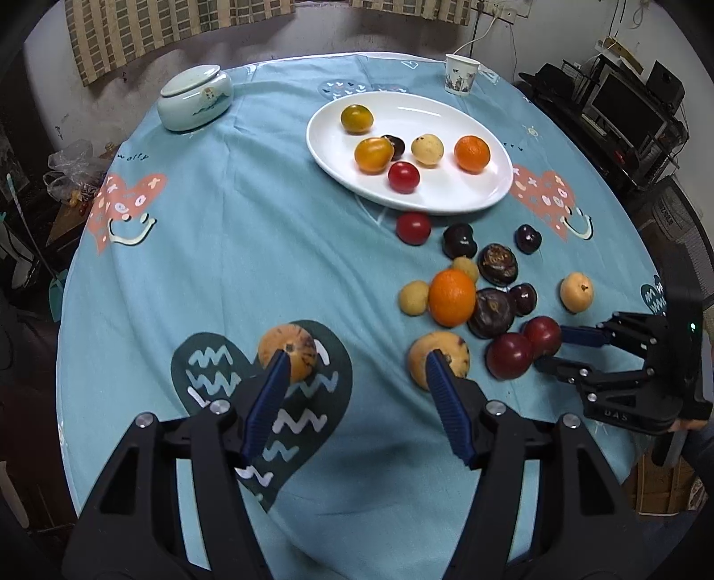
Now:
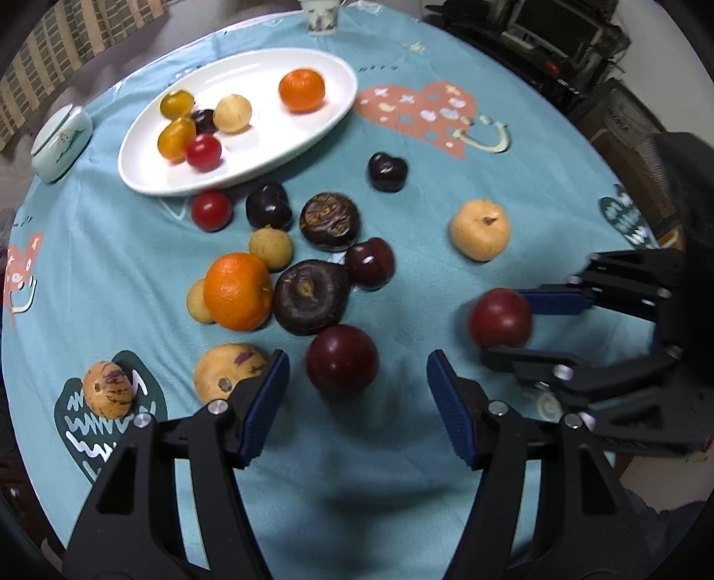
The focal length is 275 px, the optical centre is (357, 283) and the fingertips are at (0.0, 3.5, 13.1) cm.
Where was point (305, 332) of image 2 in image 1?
[489, 335]
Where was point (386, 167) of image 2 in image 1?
[530, 236]
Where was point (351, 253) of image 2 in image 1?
[515, 290]
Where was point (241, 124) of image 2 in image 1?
[433, 162]
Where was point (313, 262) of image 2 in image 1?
[496, 290]
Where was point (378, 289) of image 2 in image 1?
[524, 316]
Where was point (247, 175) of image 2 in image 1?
[448, 212]
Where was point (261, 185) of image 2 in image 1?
[459, 223]
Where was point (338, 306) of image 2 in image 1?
[509, 322]
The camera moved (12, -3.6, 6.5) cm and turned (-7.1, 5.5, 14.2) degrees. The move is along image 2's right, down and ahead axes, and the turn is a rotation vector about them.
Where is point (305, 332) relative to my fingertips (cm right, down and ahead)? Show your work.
Match in image 1: (489, 335)
Lens distortion: too large to triangulate
Depth ~ 14.9 cm
Right of the camera = (x - centre x) * depth / focal length = (305 - 357) * 14.9 / 275 = -2.8 cm
Down from the camera = (y - centre y) * depth / focal length = (332 - 283) * 14.9 / 275 = 2.7 cm
Offset = (right, down, depth) - fingertips = (-2.8, 2.7, 14.9) - (0.0, 3.5, 13.1) = (-2.8, -0.8, 1.8) cm
If I closed now, would that point be between the fingertips? no
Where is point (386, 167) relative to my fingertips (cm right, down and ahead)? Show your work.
Match in image 1: (530, 236)
Lens distortion: too large to triangulate
Depth ~ 18.8 cm
Right of the camera ~ 2.1 cm
Down from the camera ~ -8.4 cm
Offset = (right, down, depth) - fingertips = (2.1, -8.4, 18.8) - (0.0, 3.5, 13.1) = (2.1, -11.9, 5.7) cm
If I closed now, would that point be between the fingertips? no
